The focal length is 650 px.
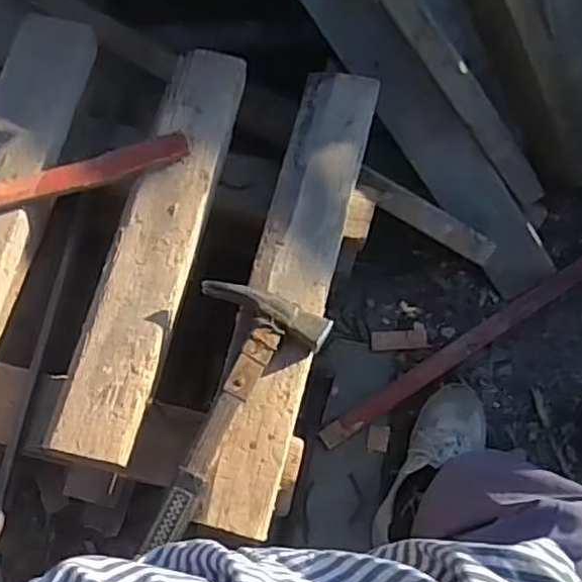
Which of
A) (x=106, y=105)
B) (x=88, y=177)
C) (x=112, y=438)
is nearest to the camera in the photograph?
(x=112, y=438)

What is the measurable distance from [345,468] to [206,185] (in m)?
0.453

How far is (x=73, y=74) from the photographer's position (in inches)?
31.00

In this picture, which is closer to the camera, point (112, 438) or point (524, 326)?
point (112, 438)

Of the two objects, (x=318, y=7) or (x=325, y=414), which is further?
(x=325, y=414)

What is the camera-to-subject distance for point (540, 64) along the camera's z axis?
892 millimetres

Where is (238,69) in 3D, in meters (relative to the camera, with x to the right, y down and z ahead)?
(-0.062, -0.253, 0.791)

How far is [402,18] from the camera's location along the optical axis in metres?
0.798

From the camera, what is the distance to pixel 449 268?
1.040 meters

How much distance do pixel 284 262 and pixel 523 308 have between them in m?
0.452

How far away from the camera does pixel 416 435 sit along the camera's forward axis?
89.2 centimetres

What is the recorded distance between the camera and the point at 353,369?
96.5 cm

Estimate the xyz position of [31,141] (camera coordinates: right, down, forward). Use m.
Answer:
(-0.294, -0.167, 0.749)

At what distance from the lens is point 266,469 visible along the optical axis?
639 millimetres

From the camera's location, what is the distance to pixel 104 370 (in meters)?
0.663

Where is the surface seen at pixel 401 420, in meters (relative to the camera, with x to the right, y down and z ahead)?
(0.161, 0.191, 0.953)

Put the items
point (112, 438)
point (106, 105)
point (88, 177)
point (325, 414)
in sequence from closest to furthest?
point (112, 438) < point (88, 177) < point (106, 105) < point (325, 414)

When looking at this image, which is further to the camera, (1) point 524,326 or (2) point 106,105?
(1) point 524,326

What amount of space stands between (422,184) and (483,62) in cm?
19.2

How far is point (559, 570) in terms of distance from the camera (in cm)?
26.0

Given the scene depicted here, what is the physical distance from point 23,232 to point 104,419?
0.236 meters

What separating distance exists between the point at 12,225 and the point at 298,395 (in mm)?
361

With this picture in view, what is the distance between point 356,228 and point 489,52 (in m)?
0.356
